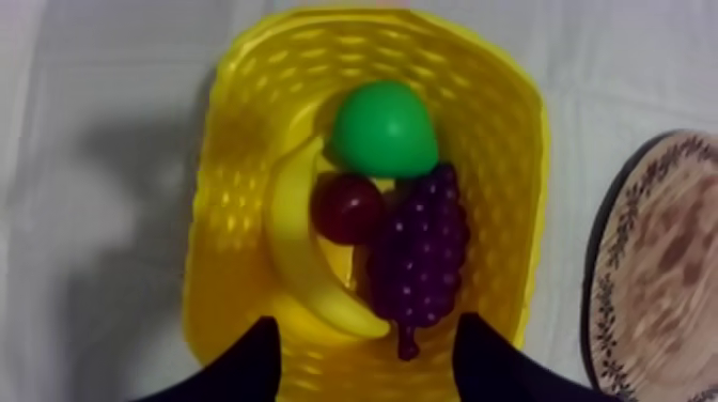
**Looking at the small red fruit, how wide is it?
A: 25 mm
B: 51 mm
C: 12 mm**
B

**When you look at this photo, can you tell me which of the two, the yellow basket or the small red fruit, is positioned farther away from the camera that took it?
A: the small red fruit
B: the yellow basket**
A

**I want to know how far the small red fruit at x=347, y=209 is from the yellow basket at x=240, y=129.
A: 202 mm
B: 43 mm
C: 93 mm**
C

